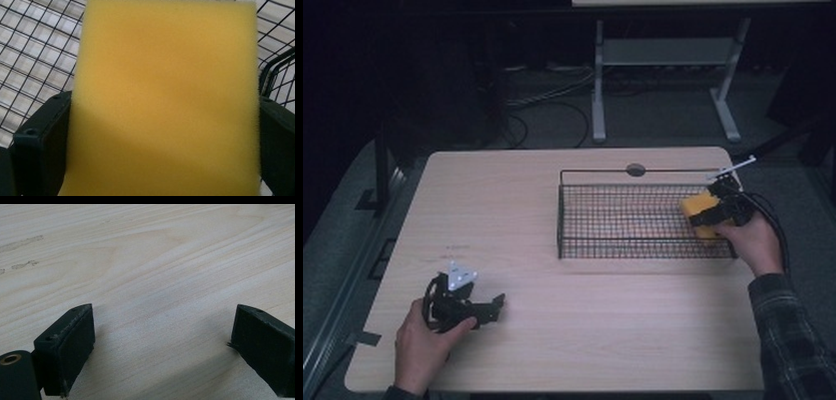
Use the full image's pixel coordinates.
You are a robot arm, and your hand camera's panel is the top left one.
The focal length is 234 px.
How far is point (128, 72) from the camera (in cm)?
8.5
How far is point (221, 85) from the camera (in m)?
0.083
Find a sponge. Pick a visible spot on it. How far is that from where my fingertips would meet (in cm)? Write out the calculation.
Where the fingertips would meet: pixel (153, 101), depth ≈ 11.2 cm
Sponge: pixel (165, 104), depth ≈ 8.3 cm
Forward = object depth - fingertip depth = 8.3 - 11.2 = -2.9 cm
Right of the fingertips ≈ 0.2 cm
Down from the fingertips ≈ -0.1 cm
Straight-line distance = √(forward² + right² + down²) = √((-2.9)² + 0.2² + (-0.1)²) = 2.9 cm
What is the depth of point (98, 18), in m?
0.090
